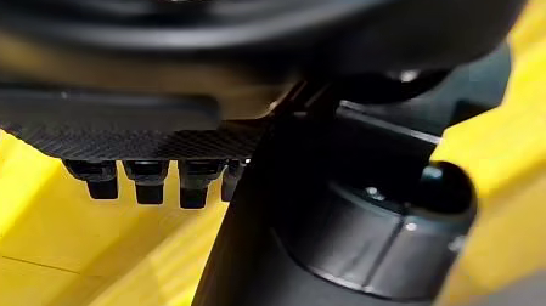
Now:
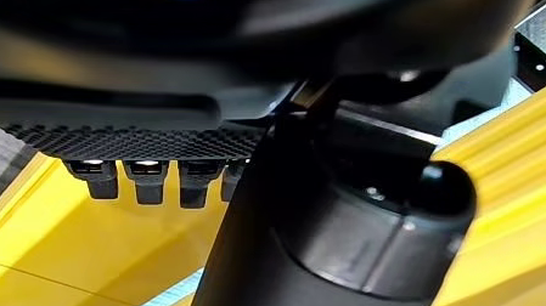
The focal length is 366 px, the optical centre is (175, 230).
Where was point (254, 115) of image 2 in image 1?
on the gripper
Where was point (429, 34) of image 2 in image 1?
on the gripper
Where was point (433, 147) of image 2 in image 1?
on the gripper
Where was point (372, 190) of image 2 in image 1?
on the gripper
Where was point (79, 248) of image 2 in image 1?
[57, 225]
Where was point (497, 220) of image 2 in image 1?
hidden
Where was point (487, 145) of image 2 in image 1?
hidden
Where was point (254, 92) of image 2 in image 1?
on the gripper
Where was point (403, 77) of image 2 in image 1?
on the gripper
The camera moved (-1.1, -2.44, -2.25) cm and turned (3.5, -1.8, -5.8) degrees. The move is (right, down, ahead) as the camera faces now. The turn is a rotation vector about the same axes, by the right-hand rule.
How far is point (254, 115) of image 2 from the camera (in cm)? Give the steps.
Same point in image 1: it moves with the camera, so can't triangulate
Depth ≈ 5.8 cm
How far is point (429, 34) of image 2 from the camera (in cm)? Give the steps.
Same point in image 1: it moves with the camera, so can't triangulate
Depth ≈ 4.1 cm
